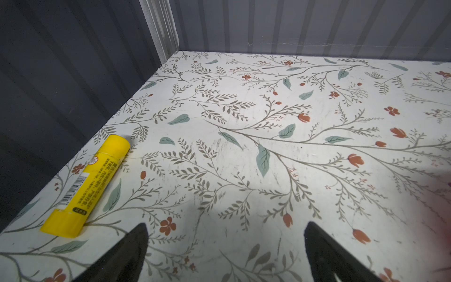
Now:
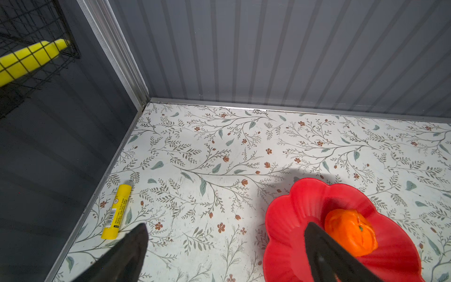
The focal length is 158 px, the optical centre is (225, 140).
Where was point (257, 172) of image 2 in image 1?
[380, 144]
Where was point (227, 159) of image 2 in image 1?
[306, 118]
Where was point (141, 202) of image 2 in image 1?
[143, 174]
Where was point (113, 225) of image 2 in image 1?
[71, 208]
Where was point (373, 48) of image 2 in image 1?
out of view
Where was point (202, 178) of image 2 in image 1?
[260, 145]
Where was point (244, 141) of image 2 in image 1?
[333, 94]
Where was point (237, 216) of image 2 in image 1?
[358, 234]
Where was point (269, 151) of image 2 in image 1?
[393, 111]
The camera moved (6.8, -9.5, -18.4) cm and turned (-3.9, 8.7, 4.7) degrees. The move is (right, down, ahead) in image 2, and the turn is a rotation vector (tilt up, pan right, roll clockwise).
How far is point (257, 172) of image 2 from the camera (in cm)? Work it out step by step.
In image 1: (380, 144)
Lens distortion: small
With the camera's turn undone = (380, 144) rotated by (3.9, -8.7, -4.7) degrees = (339, 123)
Parallax in x = 339 - 257 = 82 px
Pixels from centre = 339 - 225 = 114 px
Depth = (focal length * move right - pixels from centre * move ahead) / parallax = (158 * 6.8 - 114 * (-18.4)) / 82 = (1074.4 - (-2097.6)) / 82 = 3172 / 82 = 38.7 cm
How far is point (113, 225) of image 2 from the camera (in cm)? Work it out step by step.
In image 1: (71, 208)
Lens distortion: small, but non-square pixels can throw off triangulation
Depth by eye ≈ 30.2 cm
